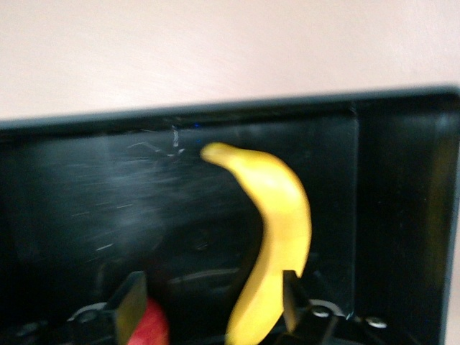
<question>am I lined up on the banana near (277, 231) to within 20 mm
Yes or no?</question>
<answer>no</answer>
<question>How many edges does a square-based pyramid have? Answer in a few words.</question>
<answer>Eight edges</answer>
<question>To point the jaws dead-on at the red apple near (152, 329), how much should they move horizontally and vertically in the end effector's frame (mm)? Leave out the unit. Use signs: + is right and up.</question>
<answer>(-58, -75)</answer>
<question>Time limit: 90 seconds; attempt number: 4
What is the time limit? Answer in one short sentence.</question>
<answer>The time limit is 90 seconds.</answer>
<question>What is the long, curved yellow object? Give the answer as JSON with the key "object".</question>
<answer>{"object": "banana"}</answer>
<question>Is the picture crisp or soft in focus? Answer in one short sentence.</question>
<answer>The picture is soft and slightly blurry.</answer>
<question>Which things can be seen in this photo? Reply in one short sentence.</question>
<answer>A banana, part of a rounded red object, a black tray and two gripper fingers are in view.</answer>
